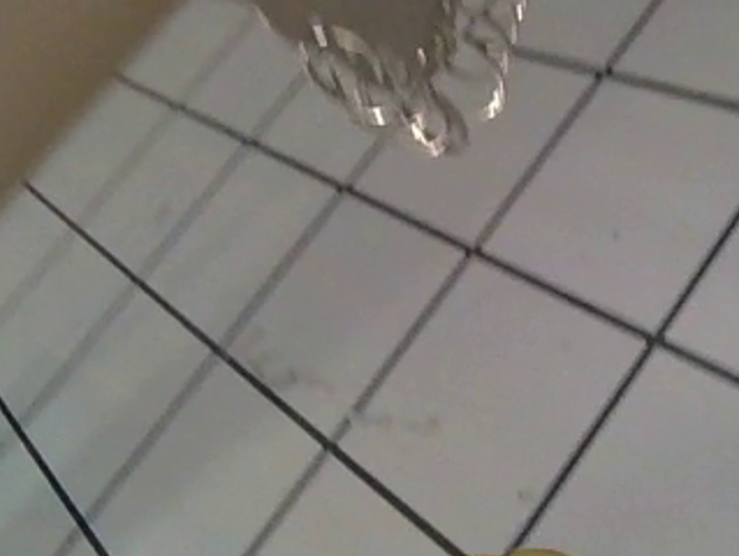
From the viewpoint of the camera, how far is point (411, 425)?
1.179ft

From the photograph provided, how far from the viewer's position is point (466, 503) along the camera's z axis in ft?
1.067

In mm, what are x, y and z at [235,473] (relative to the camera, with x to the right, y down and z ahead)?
(-56, 84, 404)

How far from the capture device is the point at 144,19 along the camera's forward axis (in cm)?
72.3

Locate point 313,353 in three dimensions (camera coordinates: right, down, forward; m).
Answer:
(-0.024, 0.033, 0.414)

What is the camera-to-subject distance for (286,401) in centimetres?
40.8

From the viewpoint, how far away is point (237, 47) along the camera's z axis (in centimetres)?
61.2

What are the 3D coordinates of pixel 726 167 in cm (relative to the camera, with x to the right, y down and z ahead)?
(13.5, -4.2, 33.2)

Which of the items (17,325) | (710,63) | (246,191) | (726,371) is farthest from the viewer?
(17,325)

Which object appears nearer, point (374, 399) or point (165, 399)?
point (374, 399)

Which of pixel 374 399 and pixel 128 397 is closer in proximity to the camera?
pixel 374 399

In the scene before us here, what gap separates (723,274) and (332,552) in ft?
0.584

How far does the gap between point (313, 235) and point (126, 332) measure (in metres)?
0.125

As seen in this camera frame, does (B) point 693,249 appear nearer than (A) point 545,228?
Yes

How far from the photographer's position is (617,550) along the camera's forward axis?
0.282 meters

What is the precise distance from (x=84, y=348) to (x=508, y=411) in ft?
0.922

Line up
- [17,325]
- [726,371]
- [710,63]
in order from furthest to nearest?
[17,325] → [710,63] → [726,371]

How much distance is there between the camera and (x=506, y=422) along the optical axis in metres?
0.333

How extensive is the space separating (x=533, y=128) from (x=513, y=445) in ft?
0.499

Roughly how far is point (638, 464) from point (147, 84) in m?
0.481

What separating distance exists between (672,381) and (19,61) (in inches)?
22.54

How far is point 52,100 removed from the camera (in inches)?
28.50

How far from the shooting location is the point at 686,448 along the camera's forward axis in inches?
11.25
